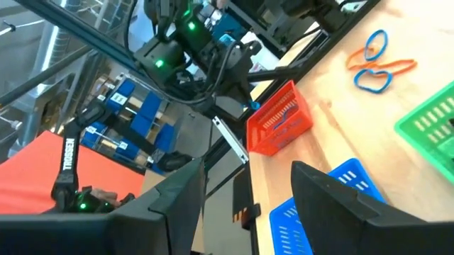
The green basket located at (424, 128) sits toward which compass direction, west or east, if this photo was taken with the camera level and looking north?
East.

Is the claim 'the green basket located at (424, 128) is not on the left side of the photo' correct?
Yes.

